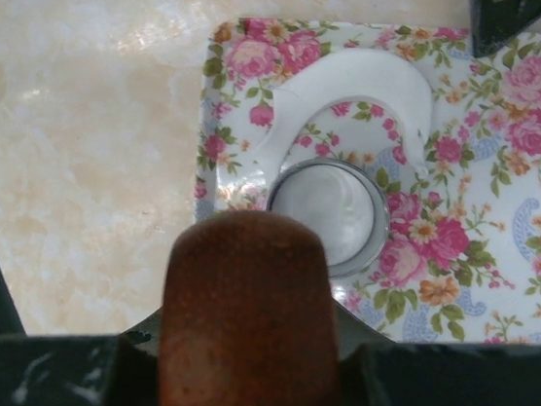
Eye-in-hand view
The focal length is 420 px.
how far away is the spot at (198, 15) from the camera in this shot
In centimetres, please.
27.4 cm
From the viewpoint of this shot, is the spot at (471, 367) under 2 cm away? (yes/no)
no
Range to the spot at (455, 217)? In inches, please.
10.6 in
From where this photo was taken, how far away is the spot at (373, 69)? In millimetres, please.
266 mm
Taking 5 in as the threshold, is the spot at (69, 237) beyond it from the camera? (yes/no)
yes
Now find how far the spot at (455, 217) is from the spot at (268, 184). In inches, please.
4.8 in
